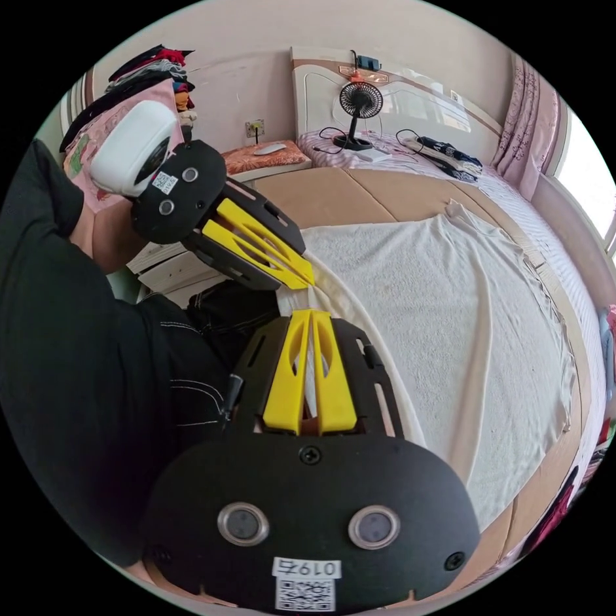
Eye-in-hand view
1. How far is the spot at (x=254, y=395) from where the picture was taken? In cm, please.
It's roughly 6.5 cm from the lens.
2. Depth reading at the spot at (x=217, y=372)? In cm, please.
It's 23.1 cm away.
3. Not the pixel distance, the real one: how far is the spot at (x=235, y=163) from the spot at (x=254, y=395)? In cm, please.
92.6 cm
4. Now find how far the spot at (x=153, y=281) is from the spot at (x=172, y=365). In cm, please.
My estimate is 112.1 cm.
